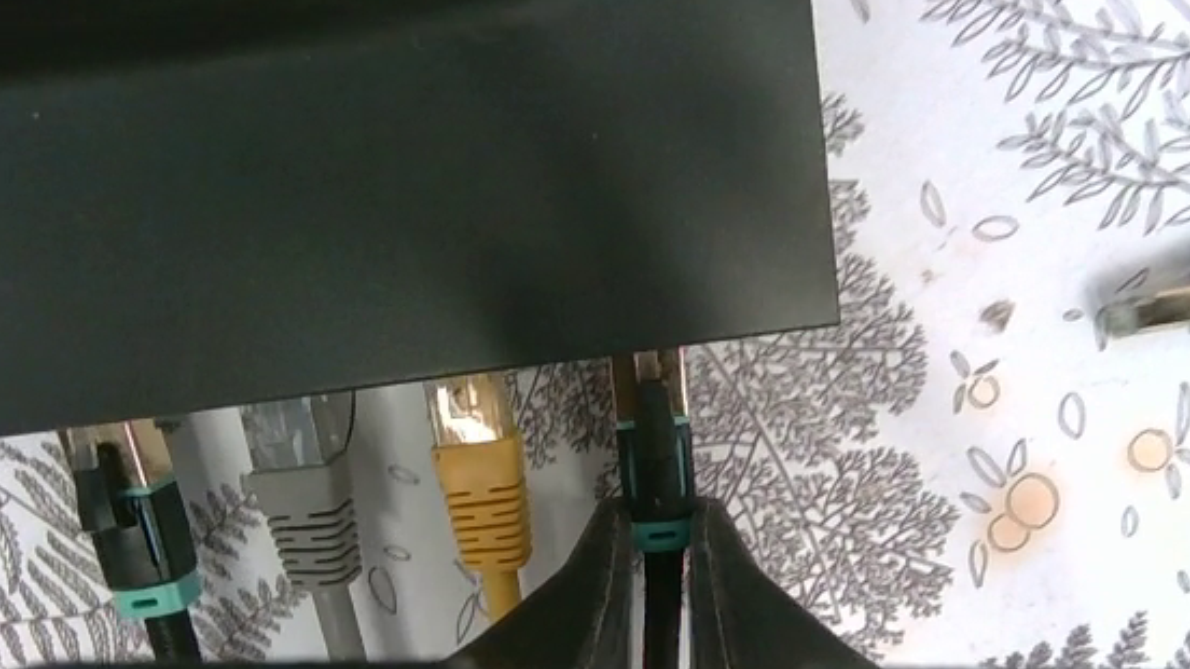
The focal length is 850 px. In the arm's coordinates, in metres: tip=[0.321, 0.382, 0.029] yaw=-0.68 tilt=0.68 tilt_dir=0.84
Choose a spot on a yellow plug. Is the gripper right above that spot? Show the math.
Yellow plug: pixel (479, 449)
Where the gripper would land: (665, 519)
Gap right in the picture ≈ -0.029 m
Gap up in the picture ≈ 0.017 m
Picture right, in the arm's axes = (cos(yaw), sin(yaw)) = (cos(-0.68), sin(-0.68)) = (0.778, -0.629)
Picture up, in the arm's axes = (-sin(yaw), cos(yaw)) = (0.629, 0.778)
Move = gap right × picture right + gap up × picture up = -0.029 × (0.778, -0.629) + 0.017 × (0.629, 0.778) = (-0.012, 0.031) m
Goal = tip + move = (0.321, 0.382) + (-0.012, 0.031) = (0.309, 0.413) m
Length of the move = √((-0.012)² + 0.031²) = 0.033 m
Lined up (within 0.02 m)? 0.033 ≥ 0.02, so no
